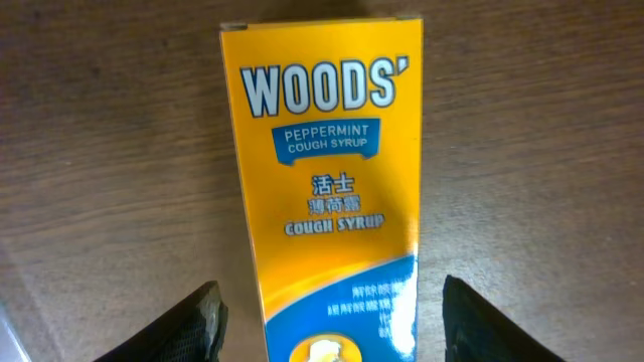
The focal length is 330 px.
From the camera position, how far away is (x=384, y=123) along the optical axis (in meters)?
0.096

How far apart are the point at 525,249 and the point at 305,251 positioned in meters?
0.120

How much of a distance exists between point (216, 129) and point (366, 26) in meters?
0.075

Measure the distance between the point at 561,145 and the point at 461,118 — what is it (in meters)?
0.050

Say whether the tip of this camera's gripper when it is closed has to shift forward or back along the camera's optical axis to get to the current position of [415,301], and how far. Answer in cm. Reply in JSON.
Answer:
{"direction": "forward", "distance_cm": 1.9}

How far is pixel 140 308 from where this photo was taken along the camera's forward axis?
0.155 m

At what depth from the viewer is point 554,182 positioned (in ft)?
0.496

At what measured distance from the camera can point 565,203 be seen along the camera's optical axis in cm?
15.5

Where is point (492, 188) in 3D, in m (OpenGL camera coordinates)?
(0.080, -0.004, -0.150)

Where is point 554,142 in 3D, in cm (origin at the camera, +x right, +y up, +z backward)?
(10.6, 1.7, -14.6)

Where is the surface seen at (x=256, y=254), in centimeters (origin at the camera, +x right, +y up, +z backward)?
(-2.0, -2.4, -10.5)

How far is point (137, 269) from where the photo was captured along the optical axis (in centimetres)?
14.9

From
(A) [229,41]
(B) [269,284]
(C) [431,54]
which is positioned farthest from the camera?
(C) [431,54]

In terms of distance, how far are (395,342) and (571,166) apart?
0.115 meters

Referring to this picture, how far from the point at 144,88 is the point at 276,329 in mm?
104

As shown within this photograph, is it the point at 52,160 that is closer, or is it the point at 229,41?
the point at 229,41

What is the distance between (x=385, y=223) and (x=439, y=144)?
58mm

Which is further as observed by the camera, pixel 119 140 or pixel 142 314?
pixel 142 314

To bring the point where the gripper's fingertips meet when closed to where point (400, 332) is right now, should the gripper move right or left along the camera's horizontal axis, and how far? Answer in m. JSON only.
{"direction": "right", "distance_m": 0.029}

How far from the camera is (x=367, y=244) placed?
106mm

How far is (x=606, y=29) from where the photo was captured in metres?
0.134

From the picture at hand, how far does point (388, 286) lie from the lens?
11.1cm

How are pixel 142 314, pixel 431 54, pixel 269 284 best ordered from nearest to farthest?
pixel 269 284, pixel 431 54, pixel 142 314

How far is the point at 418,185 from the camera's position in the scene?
0.102 metres

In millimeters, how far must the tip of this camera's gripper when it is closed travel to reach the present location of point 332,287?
15

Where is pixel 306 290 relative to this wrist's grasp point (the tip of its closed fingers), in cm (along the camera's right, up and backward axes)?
(-0.4, -0.2, -1.4)

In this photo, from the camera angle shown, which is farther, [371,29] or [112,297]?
[112,297]
